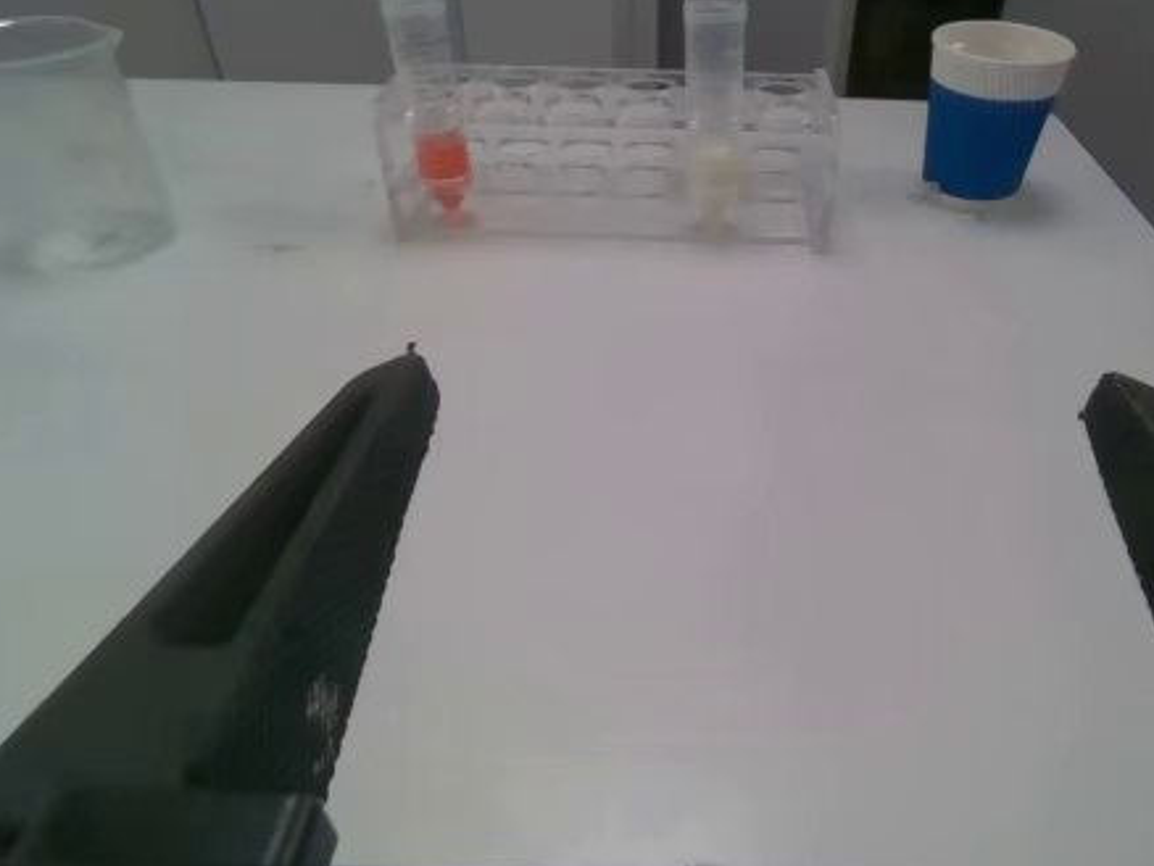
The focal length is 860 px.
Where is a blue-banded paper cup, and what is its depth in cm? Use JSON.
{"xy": [1002, 61], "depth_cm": 44.5}
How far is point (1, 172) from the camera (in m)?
0.403
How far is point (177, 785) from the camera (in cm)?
6.3
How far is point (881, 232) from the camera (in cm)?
48.2
